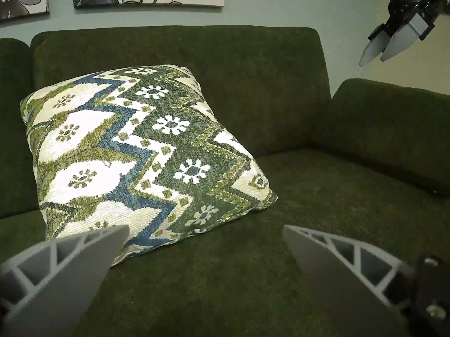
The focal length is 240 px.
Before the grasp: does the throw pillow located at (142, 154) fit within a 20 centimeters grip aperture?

no

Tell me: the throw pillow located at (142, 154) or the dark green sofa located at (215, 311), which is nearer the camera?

the dark green sofa

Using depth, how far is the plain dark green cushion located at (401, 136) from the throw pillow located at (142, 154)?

64.3 centimeters

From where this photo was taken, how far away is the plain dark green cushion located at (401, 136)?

56.4 centimeters

